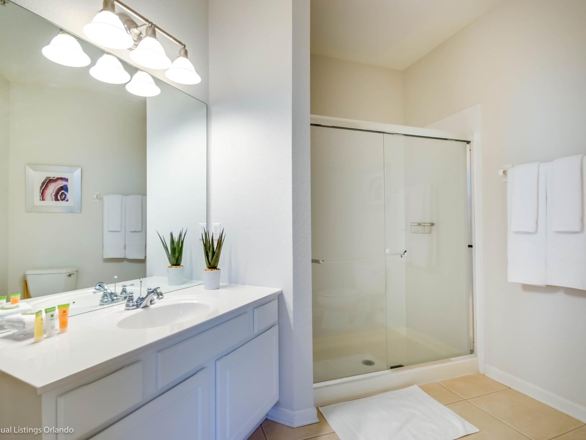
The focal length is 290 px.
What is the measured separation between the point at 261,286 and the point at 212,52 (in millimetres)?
1572

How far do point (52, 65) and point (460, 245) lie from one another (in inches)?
107

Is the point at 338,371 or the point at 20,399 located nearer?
the point at 20,399

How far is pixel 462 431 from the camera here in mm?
1570

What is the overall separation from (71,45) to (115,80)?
21 cm

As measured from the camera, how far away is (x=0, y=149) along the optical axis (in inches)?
39.6

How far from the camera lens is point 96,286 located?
4.26 ft

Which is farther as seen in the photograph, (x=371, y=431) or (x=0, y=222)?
(x=371, y=431)

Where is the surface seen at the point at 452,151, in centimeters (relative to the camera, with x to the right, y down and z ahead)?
(128, -55, 233)

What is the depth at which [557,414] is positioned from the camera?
1710mm

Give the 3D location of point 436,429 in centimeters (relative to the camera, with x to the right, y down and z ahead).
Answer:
(78, 114, 158)

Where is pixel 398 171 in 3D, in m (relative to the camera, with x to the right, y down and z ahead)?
(0.78, -0.36, 2.14)

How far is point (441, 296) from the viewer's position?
229 cm

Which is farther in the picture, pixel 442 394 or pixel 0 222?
pixel 442 394

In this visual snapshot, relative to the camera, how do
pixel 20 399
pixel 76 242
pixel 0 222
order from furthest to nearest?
pixel 76 242 > pixel 0 222 > pixel 20 399

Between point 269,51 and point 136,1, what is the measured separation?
72 centimetres

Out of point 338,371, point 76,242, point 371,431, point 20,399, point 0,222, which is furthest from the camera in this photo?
point 338,371

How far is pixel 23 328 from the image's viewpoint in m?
0.93

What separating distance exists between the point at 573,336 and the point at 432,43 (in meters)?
2.49

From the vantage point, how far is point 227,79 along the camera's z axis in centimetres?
188

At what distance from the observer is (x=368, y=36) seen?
8.37 ft

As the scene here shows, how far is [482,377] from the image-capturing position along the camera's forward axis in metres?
2.17

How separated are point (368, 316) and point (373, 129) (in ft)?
4.34
